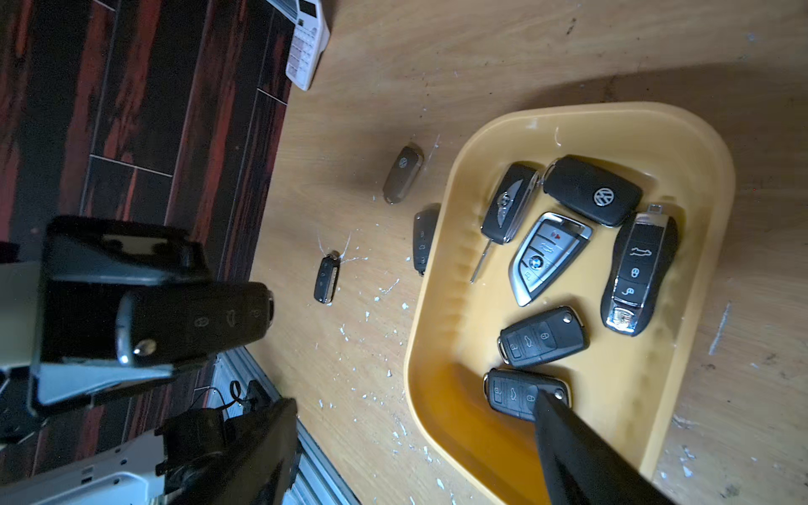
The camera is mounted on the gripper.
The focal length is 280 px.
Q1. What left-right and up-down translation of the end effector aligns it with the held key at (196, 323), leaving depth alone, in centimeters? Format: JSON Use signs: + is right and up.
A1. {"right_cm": -9.7, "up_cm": 0.4}

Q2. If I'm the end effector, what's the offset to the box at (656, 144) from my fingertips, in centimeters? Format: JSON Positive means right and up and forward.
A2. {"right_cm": 15.2, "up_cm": 6.4, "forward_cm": 12.3}

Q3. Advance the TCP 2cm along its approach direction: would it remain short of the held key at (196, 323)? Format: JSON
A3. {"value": true}

